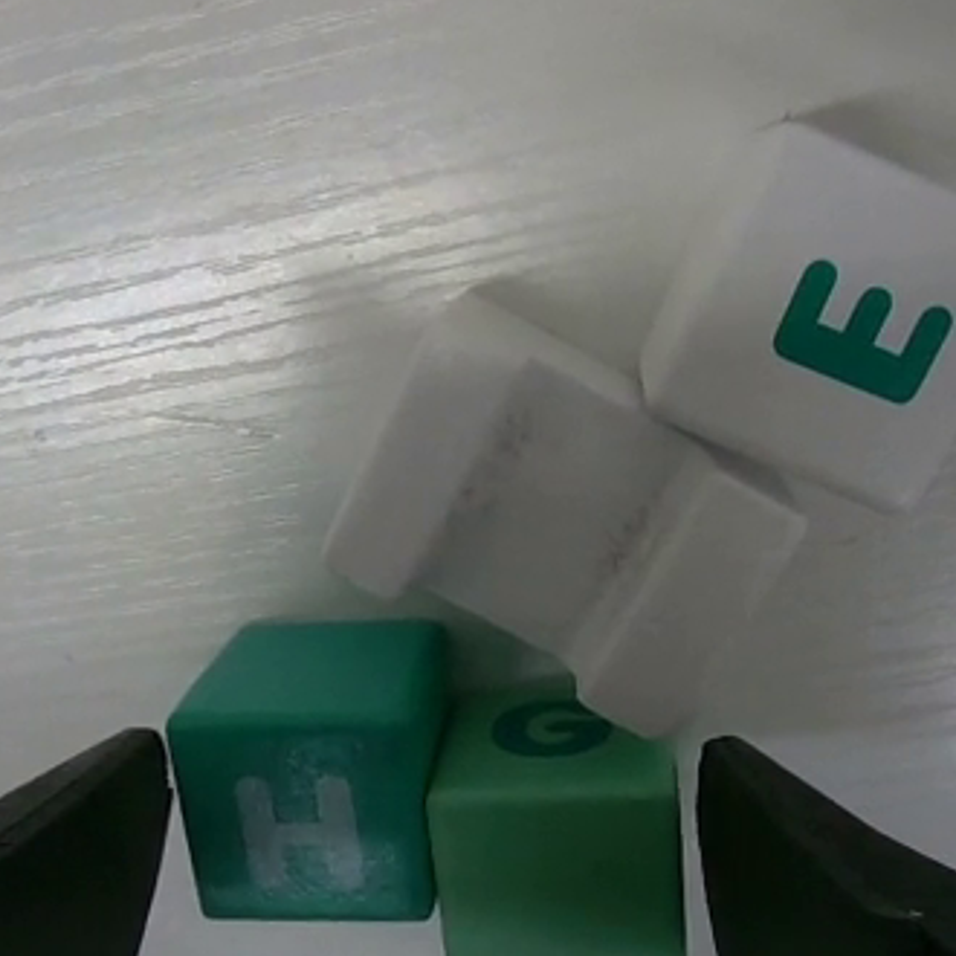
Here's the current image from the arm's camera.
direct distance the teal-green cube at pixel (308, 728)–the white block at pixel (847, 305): 7.1 cm.
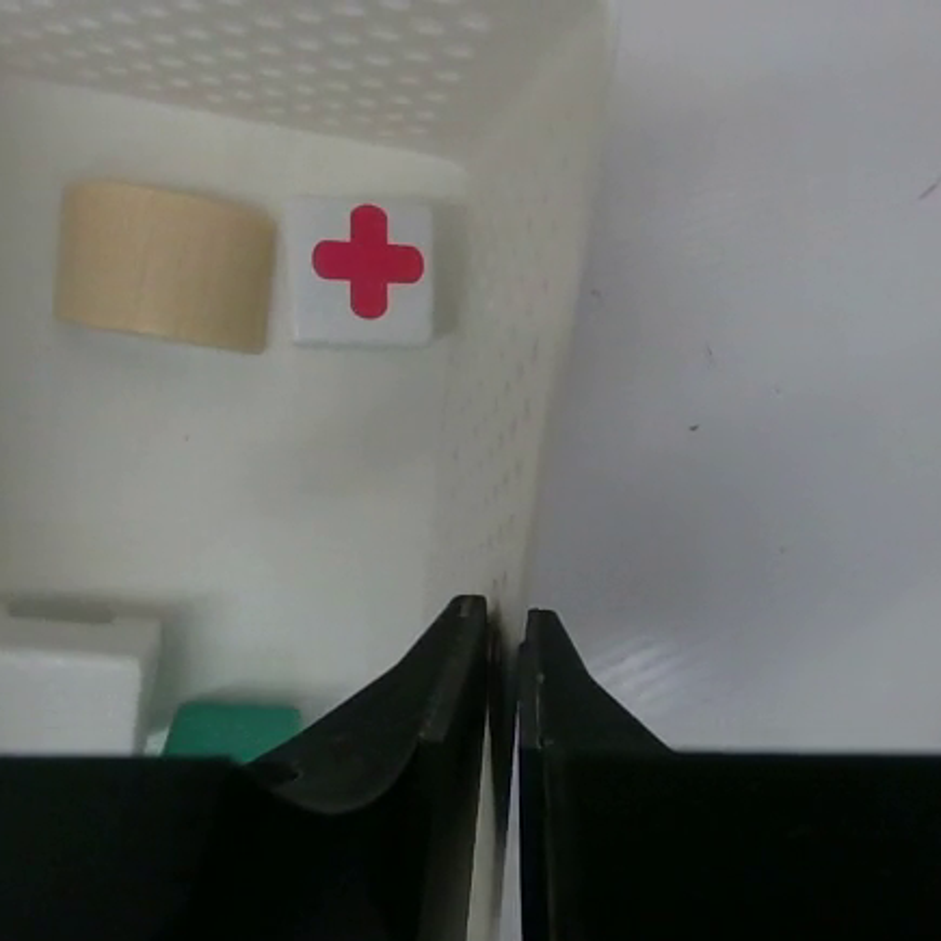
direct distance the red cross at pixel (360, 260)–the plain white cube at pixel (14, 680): 12.3 cm.
